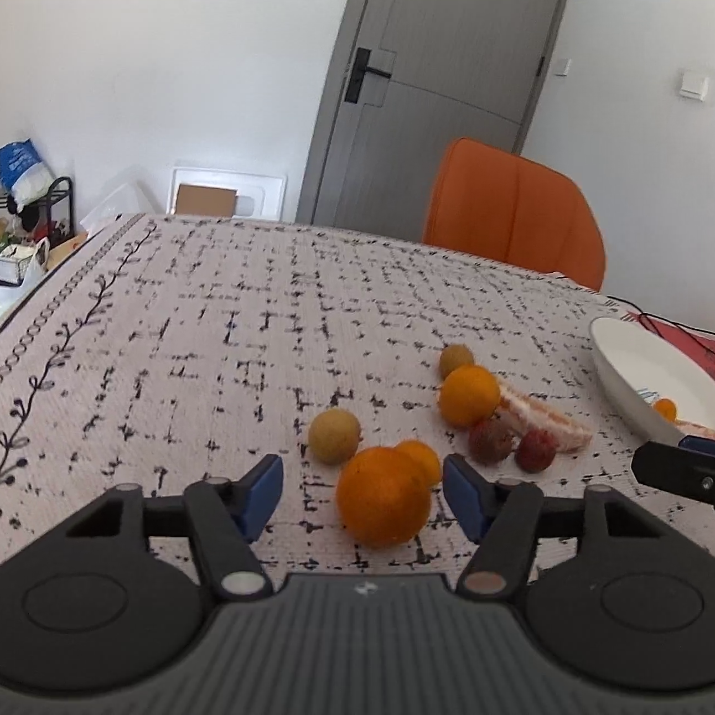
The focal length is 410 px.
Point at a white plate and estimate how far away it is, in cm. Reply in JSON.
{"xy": [632, 358], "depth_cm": 37.4}
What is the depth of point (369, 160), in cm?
153.2
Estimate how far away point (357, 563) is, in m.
0.160
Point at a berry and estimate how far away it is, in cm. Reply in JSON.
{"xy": [536, 451], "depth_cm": 22.2}
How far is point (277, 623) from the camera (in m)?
0.050
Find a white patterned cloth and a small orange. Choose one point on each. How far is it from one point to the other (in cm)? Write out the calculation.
White patterned cloth: pixel (180, 351), depth ≈ 23.4 cm
Small orange: pixel (383, 496), depth ≈ 15.1 cm
Gap in the image plane ≈ 13.3 cm
Depth gap = 23.4 - 15.1 = 8.3 cm
Straight-line distance = sqrt(gap in the image plane^2 + depth gap^2) = sqrt(13.3^2 + 8.3^2) = 15.7 cm
